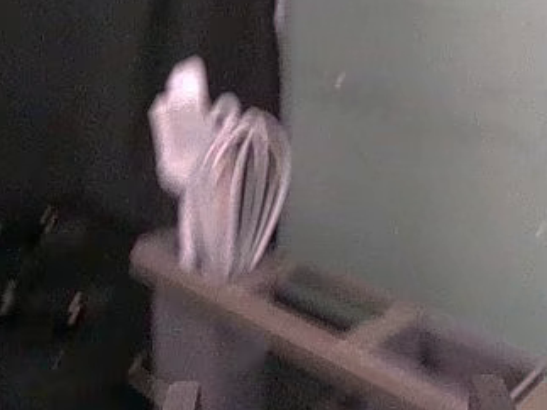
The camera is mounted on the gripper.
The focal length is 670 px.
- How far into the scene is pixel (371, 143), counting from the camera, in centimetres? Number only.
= 94.7
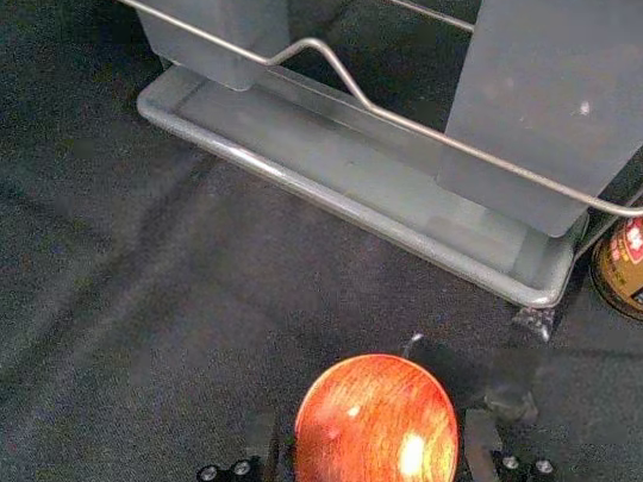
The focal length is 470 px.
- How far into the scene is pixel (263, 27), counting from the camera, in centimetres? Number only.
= 21.3
